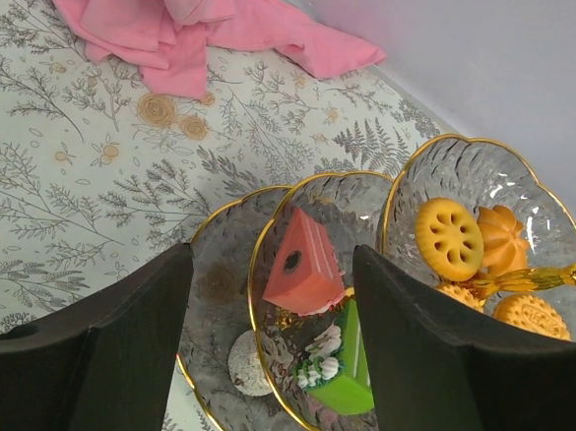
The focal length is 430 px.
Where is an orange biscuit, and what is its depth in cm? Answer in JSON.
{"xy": [450, 241], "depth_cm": 22.2}
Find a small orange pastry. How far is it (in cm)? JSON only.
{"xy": [505, 244], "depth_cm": 23.6}
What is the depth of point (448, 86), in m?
0.595
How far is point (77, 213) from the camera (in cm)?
35.9
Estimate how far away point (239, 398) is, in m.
0.374
